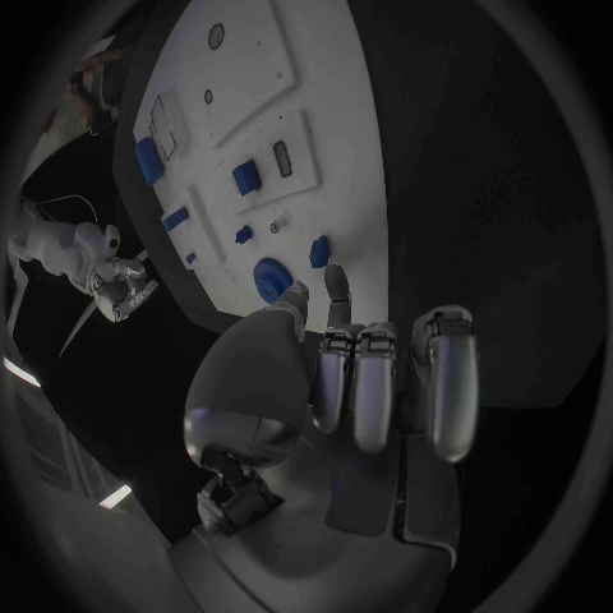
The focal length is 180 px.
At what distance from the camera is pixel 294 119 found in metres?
0.098

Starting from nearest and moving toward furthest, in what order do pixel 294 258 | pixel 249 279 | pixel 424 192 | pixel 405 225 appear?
pixel 424 192 → pixel 405 225 → pixel 294 258 → pixel 249 279

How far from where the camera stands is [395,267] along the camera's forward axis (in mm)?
149

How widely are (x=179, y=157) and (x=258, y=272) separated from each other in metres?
0.182

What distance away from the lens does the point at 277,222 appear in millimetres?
159

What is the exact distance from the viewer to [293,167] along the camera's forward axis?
0.405 ft

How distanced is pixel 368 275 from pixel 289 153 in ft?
0.370

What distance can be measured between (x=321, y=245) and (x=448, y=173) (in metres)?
0.115

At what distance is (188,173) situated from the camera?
0.584 ft

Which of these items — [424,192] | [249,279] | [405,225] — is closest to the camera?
[424,192]

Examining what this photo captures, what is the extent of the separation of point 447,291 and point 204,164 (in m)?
0.289

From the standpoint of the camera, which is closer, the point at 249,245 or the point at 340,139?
the point at 340,139

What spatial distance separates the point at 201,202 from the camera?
201mm

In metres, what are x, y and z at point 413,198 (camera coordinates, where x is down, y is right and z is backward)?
(-0.067, 0.079, -0.109)

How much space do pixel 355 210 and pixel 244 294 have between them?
0.228 metres

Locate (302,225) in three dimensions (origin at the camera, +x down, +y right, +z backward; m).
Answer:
(-0.065, -0.007, -0.163)

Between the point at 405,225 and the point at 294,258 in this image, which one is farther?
the point at 294,258

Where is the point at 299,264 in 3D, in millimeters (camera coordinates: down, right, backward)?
(-39, -12, -197)

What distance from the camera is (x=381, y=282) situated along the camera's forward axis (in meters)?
0.161

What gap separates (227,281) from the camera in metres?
0.297

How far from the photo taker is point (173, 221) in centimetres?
18.7

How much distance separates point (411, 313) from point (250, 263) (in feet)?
0.694

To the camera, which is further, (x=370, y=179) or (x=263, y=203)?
(x=263, y=203)
